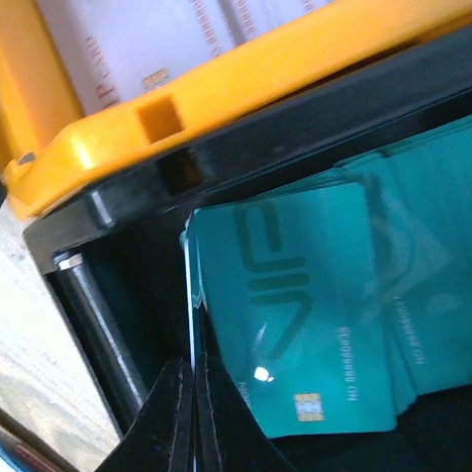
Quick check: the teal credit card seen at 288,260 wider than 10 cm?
No.
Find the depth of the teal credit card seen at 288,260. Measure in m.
0.129
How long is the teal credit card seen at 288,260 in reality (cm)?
8.3
